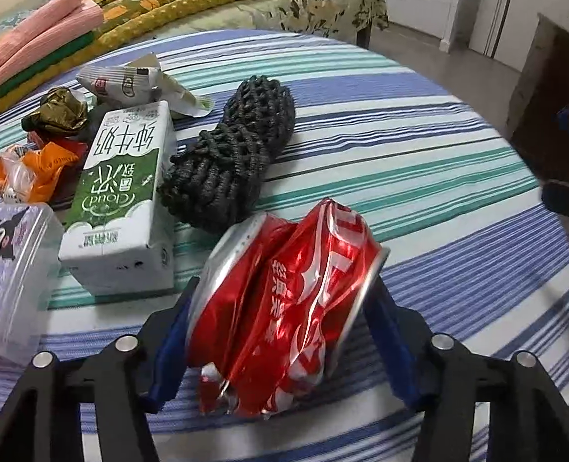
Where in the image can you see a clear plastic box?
(6, 264)

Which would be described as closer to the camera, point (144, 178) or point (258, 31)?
point (144, 178)

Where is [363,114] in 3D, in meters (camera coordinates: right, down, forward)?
(0.065, -0.095, 0.233)

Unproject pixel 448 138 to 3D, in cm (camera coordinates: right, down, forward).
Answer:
(13.5, -7.4, 21.8)

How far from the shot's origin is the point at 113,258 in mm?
112

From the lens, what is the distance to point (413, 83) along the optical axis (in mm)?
275

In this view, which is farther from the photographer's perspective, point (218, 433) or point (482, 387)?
point (218, 433)

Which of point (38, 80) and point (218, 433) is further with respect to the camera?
point (38, 80)

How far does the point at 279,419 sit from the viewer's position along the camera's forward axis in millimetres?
108

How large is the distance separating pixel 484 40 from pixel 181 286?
244.1 cm

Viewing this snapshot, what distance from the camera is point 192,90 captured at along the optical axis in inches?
10.19

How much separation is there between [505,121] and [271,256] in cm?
149.7

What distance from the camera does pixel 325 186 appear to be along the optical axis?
0.603 feet

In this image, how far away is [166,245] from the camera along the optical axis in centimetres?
13.5

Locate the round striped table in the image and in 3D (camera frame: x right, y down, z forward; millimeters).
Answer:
(411, 183), at (83, -30, 187)

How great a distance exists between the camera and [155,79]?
0.182 m

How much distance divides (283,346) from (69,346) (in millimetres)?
118

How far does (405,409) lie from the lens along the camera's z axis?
0.356 ft

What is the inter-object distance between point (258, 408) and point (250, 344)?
22mm

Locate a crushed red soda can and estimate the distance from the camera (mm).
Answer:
[287,298], 91 mm
